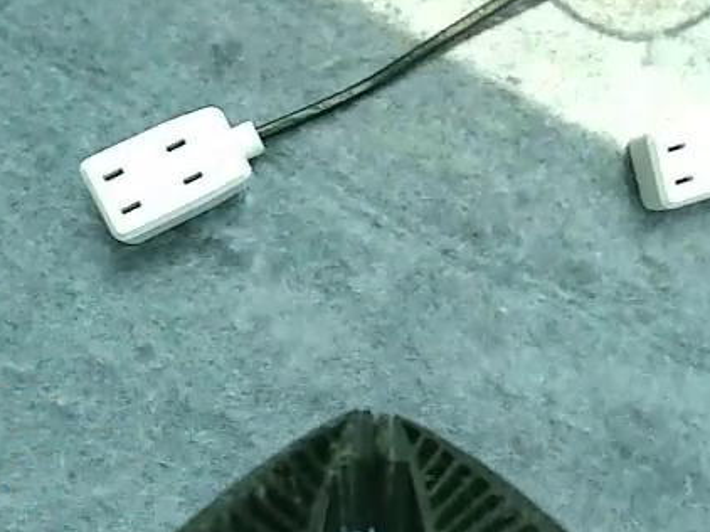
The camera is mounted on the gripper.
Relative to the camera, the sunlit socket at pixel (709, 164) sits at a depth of twenty-six centimetres.
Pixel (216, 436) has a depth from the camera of twenty-eight centimetres.
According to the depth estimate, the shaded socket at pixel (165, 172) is twenty-six centimetres from the camera.
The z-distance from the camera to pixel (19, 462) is twenty-eight centimetres.
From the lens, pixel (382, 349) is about twenty-eight centimetres away.
